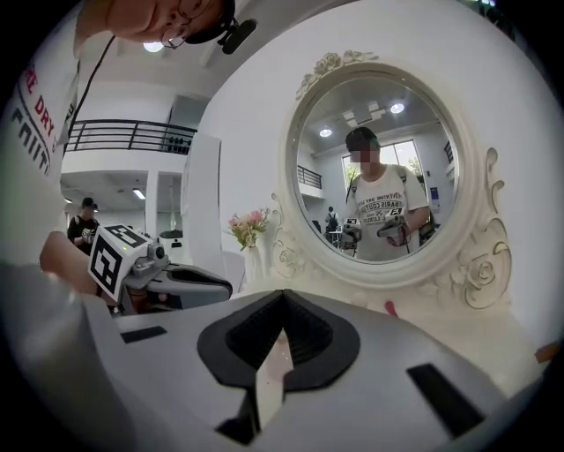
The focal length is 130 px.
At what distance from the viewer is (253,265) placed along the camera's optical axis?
51.4 cm

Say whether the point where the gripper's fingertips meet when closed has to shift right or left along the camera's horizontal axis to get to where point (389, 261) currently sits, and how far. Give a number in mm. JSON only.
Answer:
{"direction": "right", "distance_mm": 248}

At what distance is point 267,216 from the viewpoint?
0.519 meters

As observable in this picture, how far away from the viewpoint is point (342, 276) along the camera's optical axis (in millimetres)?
307

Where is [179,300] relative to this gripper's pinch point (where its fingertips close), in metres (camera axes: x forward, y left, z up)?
(0.017, 0.119, -0.038)

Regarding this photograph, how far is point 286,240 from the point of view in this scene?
0.454 m

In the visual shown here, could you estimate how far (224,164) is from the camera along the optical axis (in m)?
0.981

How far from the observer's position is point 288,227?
1.453ft

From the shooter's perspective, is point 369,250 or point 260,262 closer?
point 369,250

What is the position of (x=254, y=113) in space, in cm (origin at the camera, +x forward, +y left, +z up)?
(62.9, 17.0, 64.3)

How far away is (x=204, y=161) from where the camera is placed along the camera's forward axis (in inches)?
39.22

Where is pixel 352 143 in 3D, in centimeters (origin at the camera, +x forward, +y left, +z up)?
(30.6, -18.6, 22.1)

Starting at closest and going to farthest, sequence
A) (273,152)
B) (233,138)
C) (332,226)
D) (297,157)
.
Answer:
(332,226), (297,157), (273,152), (233,138)

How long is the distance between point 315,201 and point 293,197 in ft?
0.246

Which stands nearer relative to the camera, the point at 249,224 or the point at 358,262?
the point at 358,262

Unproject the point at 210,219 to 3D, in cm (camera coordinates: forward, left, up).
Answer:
(103.2, 61.5, 4.5)

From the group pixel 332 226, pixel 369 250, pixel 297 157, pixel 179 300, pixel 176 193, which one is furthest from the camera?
pixel 176 193

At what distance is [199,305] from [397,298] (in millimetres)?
368

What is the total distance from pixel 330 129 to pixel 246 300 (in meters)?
0.463

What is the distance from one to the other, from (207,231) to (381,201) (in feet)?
3.733

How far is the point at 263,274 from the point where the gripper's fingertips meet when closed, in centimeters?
46.2

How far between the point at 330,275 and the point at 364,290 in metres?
0.097

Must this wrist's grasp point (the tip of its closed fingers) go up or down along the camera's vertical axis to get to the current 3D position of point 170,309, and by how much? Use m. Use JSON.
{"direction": "down", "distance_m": 0.054}

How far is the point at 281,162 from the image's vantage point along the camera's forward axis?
446 millimetres

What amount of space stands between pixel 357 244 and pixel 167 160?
3.721 metres

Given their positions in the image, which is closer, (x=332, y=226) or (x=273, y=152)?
(x=332, y=226)

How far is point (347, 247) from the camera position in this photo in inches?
12.78
